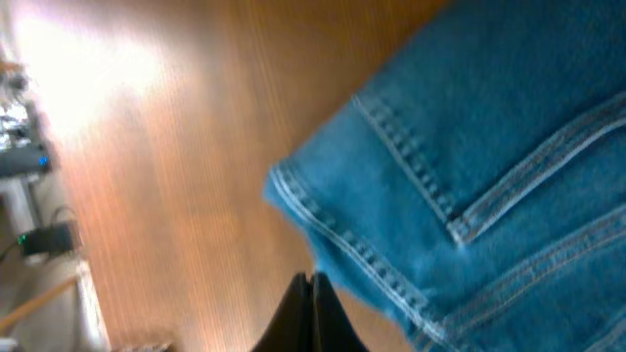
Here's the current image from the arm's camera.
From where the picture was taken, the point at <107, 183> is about 252 millimeters away.
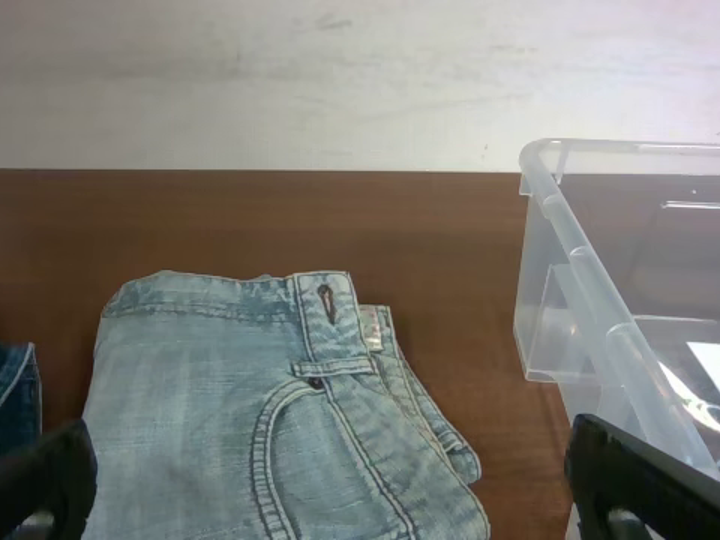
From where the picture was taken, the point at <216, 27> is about 535 millimeters away.
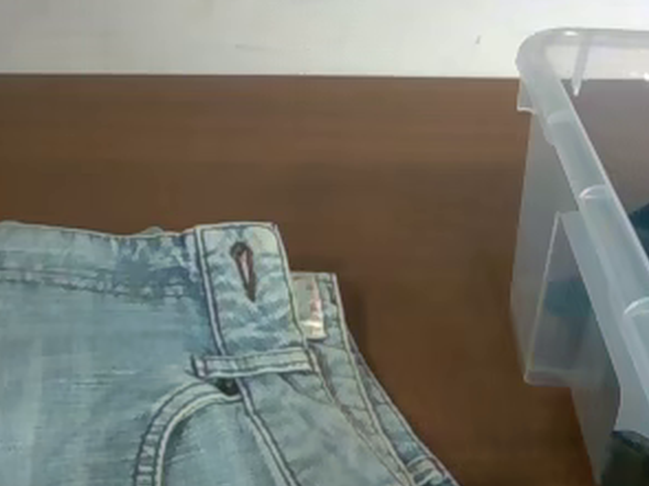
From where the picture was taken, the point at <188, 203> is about 455 millimeters away.
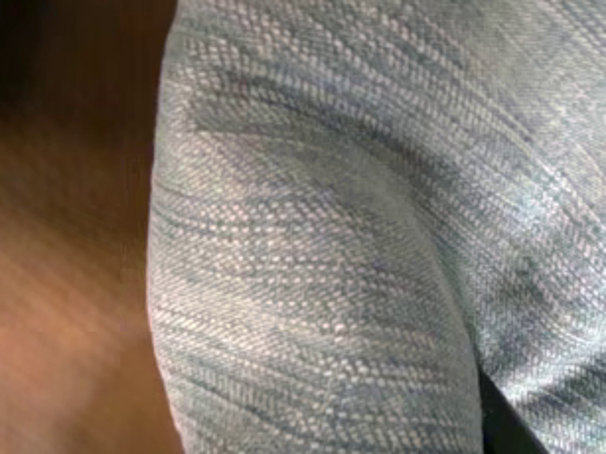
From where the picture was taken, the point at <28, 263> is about 98 millimeters away.
